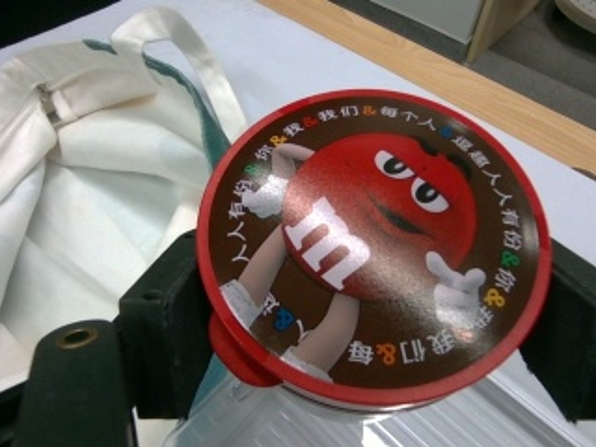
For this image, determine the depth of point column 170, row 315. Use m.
The depth is 0.068 m.
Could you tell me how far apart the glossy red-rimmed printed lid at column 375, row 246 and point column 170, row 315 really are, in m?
roughly 0.039 m
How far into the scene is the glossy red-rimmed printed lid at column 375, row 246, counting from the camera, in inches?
The depth is 3.1 in.
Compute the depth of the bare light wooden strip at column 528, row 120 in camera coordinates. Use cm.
Its depth is about 40.2 cm.
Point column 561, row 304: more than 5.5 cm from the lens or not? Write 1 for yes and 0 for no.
1
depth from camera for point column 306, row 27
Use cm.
Maybe 47.2 cm.
